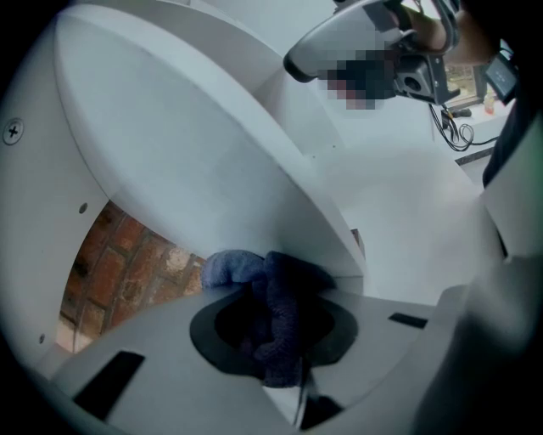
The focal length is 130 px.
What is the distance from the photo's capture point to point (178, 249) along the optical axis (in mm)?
240

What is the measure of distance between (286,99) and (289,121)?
0.112 metres

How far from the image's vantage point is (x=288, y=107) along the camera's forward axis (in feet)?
1.671

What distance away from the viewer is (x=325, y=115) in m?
0.493

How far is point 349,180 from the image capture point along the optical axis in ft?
1.606

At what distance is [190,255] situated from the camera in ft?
0.838

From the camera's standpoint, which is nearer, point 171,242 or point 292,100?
point 171,242

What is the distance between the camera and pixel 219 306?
64 mm

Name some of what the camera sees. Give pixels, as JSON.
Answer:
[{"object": "dark blue cloth", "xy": [285, 324]}]

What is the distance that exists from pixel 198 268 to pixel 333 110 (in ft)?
2.542

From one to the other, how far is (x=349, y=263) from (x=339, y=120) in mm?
678

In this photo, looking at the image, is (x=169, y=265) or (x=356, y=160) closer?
(x=169, y=265)

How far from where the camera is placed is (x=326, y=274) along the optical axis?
102 millimetres

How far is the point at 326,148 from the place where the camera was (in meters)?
0.634

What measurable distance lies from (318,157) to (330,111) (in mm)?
265

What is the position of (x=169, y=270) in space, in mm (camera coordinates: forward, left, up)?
(215, 213, -113)

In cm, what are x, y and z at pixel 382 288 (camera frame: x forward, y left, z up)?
(23.8, -28.1, -18.2)

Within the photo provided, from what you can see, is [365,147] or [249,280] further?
[365,147]
